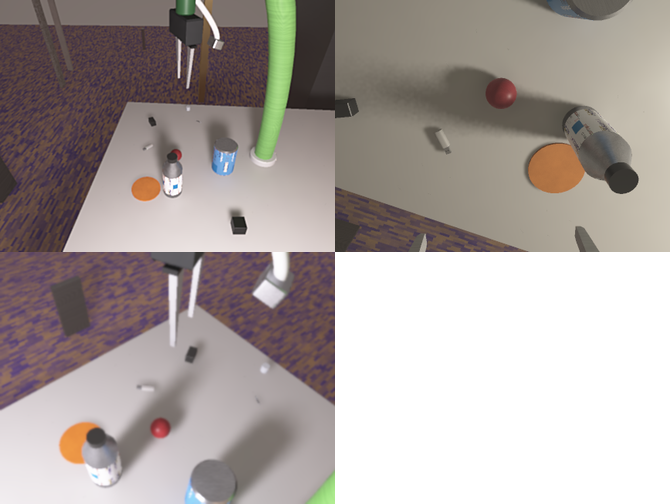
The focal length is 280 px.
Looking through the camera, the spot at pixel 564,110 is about 414 mm away.
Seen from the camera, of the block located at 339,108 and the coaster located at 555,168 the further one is the coaster.
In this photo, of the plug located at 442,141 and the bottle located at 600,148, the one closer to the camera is the bottle.
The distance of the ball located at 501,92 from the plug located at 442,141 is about 125 mm.
